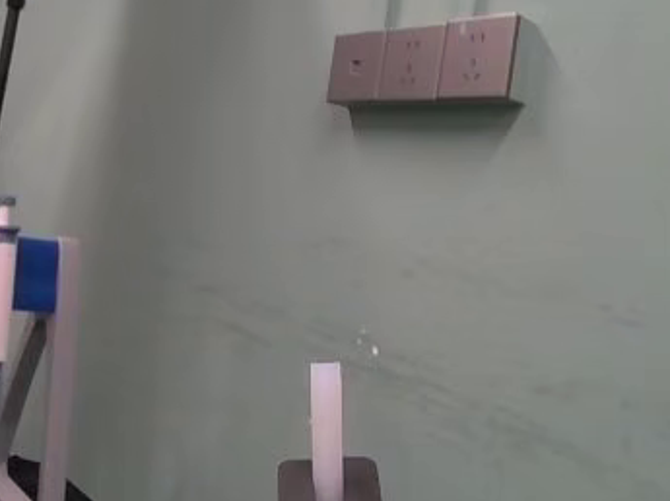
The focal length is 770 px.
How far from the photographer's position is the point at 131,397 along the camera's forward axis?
127.9 centimetres

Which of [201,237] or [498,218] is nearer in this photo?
[498,218]

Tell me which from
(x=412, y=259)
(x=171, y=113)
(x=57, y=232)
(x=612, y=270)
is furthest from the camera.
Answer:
(x=57, y=232)

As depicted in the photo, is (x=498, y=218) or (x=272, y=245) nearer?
(x=498, y=218)

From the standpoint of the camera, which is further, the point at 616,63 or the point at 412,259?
the point at 412,259

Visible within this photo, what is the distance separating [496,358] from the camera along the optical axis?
0.796 meters

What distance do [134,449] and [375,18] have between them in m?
0.786

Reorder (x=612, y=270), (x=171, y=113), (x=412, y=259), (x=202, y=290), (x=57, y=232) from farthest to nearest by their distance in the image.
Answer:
(x=57, y=232)
(x=171, y=113)
(x=202, y=290)
(x=412, y=259)
(x=612, y=270)

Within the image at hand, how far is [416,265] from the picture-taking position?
87.7cm

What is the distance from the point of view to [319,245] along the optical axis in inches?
39.01

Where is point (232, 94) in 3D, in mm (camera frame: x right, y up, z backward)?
(-158, 240, -1153)

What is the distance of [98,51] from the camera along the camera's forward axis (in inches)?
58.74

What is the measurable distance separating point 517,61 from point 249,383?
0.560 m

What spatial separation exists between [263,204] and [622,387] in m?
0.550

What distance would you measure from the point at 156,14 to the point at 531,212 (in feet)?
2.805

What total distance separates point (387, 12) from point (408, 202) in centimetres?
24.5

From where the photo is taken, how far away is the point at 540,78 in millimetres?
786

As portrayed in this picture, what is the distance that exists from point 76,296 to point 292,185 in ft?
1.290

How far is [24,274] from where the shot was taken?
686 mm

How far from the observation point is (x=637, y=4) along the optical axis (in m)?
0.720

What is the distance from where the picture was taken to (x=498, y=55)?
0.779m

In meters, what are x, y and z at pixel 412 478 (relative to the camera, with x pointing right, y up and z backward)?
(0.083, -0.248, -0.856)

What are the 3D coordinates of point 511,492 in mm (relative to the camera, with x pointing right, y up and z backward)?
(171, -235, -771)
